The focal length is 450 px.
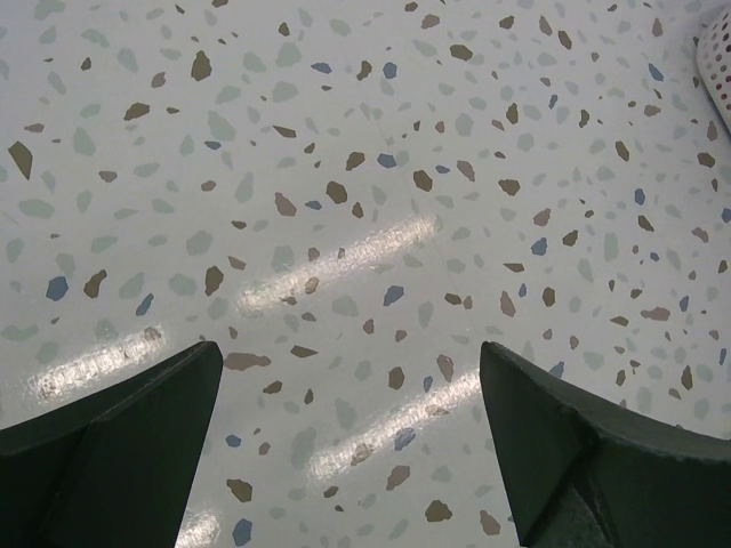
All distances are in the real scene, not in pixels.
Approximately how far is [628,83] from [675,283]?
0.197m

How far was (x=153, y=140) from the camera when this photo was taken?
313 millimetres

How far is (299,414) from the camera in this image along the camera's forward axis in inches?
11.90

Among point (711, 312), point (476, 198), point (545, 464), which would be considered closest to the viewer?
point (545, 464)

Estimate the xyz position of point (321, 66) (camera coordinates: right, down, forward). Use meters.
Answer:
(-0.041, -0.168, 0.354)

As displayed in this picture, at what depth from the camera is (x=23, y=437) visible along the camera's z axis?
0.237 feet

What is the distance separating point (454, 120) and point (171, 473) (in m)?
0.341

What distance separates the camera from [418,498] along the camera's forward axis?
311 millimetres

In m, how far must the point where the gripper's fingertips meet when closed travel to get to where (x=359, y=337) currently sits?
0.174

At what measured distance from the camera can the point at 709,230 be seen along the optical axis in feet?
1.368

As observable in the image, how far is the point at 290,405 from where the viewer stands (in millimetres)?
302

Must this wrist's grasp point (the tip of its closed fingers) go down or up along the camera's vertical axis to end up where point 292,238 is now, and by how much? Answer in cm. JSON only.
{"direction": "up", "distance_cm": 5.3}

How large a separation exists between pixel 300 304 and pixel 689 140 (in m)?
0.409

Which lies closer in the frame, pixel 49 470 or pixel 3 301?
pixel 49 470

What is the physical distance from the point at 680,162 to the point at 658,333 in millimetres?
172

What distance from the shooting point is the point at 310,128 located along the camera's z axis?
0.342m

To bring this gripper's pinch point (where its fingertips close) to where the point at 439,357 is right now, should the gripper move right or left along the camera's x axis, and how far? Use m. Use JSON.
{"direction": "right", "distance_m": 0.058}

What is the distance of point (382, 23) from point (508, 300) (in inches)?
10.06

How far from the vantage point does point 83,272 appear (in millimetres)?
287

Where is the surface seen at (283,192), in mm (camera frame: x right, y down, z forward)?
(-66, -63, 328)

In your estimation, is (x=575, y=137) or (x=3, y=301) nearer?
(x=3, y=301)

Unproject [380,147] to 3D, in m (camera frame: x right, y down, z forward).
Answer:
(0.006, -0.103, 0.353)

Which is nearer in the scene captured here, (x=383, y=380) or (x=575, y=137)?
(x=383, y=380)

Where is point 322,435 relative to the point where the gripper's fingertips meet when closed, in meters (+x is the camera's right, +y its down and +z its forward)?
(-0.026, 0.083, 0.155)

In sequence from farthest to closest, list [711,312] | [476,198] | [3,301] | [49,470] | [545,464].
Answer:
[711,312] > [476,198] > [3,301] > [545,464] > [49,470]

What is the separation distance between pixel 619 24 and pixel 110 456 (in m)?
0.543

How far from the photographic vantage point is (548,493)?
92 mm
